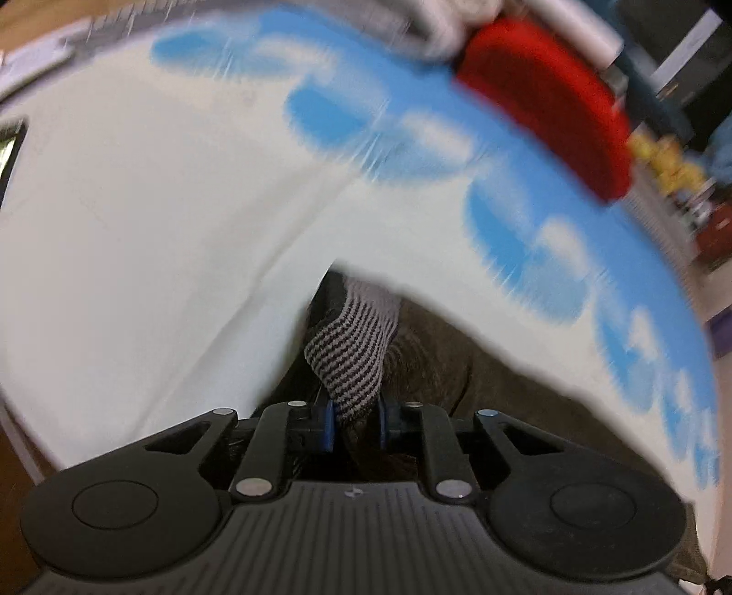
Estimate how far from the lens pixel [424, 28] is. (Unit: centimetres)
Roughly 59 centimetres.
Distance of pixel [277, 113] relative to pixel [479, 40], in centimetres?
The distance is about 60 centimetres.
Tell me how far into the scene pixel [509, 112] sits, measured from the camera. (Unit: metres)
I'd estimate 0.70 metres.
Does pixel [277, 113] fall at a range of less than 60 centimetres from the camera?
Yes.
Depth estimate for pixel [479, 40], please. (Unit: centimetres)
Pixel [479, 40] sits about 59 centimetres away.
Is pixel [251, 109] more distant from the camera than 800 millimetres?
No.
